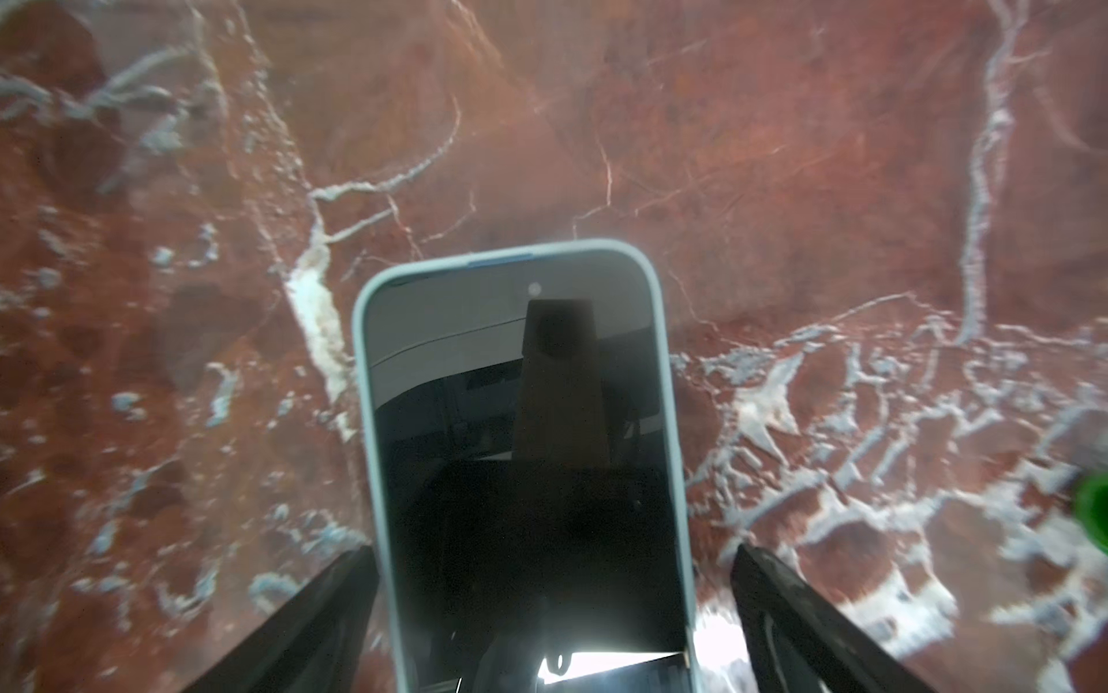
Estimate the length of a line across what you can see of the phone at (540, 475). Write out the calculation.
Physical size ~ 7.8 cm
Endpoints: (371, 495), (679, 460)
Apparent size = sqrt((679 - 371)**2 + (495 - 460)**2) = 310 px
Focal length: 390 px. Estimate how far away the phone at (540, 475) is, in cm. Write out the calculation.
Distance from the camera = focal length * physical size / apparent size = 390 * 7.8 / 310 = 9.8 cm
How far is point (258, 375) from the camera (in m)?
0.10
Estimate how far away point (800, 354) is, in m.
0.10
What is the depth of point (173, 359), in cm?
10.4
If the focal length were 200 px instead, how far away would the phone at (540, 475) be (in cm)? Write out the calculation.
Distance from the camera = focal length * physical size / apparent size = 200 * 7.8 / 310 = 5.0 cm
